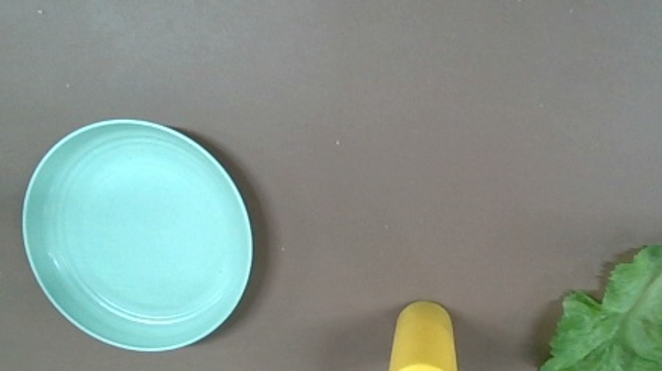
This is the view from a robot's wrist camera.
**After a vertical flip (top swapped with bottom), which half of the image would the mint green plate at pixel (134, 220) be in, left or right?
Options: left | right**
left

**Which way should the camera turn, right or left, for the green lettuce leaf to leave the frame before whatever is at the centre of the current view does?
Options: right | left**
left

